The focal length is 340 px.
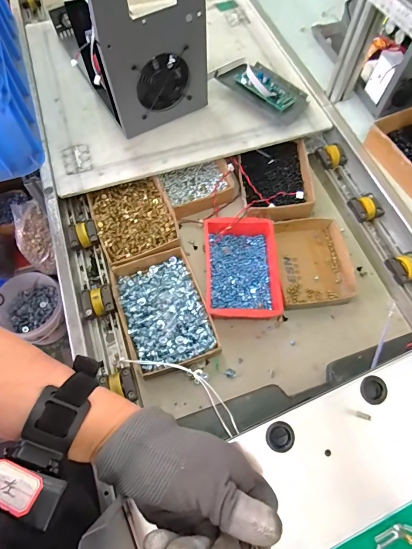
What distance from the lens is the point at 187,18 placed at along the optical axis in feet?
1.935

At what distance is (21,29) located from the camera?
903mm

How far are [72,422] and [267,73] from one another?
81.0cm

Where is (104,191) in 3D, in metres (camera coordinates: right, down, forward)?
(-0.218, -0.179, 0.733)

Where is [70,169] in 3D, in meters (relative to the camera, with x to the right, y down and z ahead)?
(-0.282, -0.219, 0.707)

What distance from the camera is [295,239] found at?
70.4 centimetres

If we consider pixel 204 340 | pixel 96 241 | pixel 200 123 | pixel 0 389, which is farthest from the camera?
pixel 200 123

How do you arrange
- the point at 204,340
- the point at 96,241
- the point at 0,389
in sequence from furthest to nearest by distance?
the point at 96,241, the point at 204,340, the point at 0,389

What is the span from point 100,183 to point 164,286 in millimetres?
253

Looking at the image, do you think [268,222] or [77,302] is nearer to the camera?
[77,302]

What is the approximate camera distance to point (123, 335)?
593 mm

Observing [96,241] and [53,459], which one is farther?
[96,241]

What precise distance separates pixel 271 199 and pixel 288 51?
0.411 metres

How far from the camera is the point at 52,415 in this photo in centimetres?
24.1

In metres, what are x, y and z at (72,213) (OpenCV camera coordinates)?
(-0.277, -0.126, 0.706)

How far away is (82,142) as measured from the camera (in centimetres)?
73.6

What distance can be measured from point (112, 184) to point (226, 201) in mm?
244

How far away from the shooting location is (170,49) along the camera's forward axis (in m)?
0.621

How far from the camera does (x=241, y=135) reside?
2.436 feet

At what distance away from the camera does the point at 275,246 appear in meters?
0.691

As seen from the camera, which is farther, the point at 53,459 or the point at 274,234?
the point at 274,234

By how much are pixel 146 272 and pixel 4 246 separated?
24.54 inches

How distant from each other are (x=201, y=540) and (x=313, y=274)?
530 millimetres
